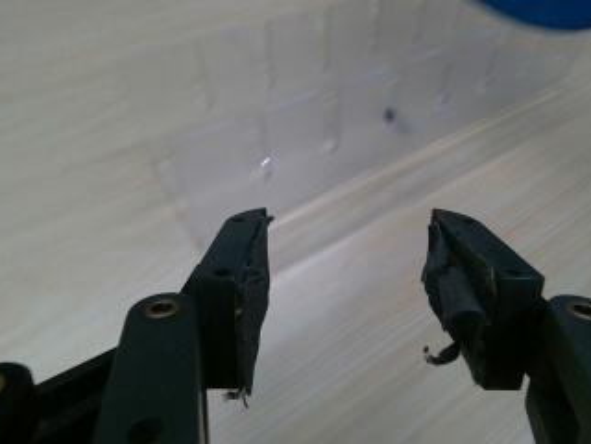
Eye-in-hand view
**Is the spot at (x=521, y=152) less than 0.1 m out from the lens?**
no

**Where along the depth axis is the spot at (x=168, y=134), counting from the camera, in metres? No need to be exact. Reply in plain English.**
Along the camera's viewing axis, the spot at (x=168, y=134) is 0.22 m out.

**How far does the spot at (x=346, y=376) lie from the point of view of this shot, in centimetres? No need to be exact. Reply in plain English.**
In camera coordinates, the spot at (x=346, y=376) has a depth of 16 cm.

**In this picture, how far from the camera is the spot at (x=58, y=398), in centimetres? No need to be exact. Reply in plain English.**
The distance between the lens and the spot at (x=58, y=398) is 6 cm.

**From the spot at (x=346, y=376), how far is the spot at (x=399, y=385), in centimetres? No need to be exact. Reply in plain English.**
Measured in 3D, the distance from the spot at (x=346, y=376) to the spot at (x=399, y=385) is 2 cm.

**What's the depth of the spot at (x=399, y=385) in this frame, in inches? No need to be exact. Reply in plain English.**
The spot at (x=399, y=385) appears at a camera distance of 6 in.

